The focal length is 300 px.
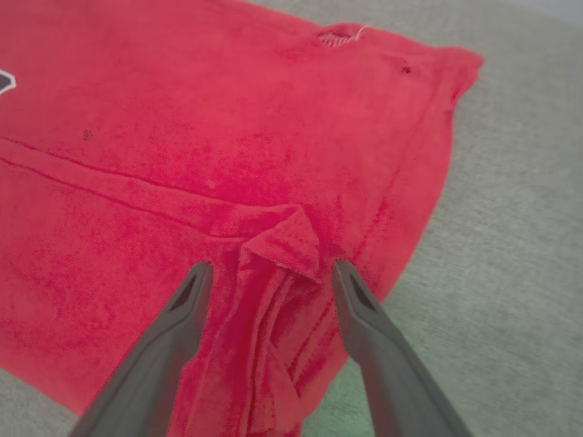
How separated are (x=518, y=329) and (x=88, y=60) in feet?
0.824

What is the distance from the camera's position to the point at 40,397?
117 mm

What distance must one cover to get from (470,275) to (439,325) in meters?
0.027

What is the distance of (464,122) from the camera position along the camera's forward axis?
16.3 cm

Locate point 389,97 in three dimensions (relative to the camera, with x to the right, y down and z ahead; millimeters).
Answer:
(47, -58, 146)

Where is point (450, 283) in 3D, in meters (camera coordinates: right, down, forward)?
(0.069, 0.028, 0.135)

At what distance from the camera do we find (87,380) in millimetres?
112

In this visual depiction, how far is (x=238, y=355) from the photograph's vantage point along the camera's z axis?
0.109 meters

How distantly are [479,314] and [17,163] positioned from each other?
0.227 meters

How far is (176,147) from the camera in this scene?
0.139 m

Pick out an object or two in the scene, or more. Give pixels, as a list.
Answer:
- loose pale thread (335,37)

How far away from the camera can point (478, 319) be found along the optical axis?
0.432 ft

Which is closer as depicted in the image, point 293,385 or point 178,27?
point 293,385

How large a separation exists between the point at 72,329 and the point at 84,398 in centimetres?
2.8

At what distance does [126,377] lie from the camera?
0.196 feet

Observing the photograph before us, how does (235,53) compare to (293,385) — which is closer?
(293,385)

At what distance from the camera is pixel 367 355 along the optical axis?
77 millimetres
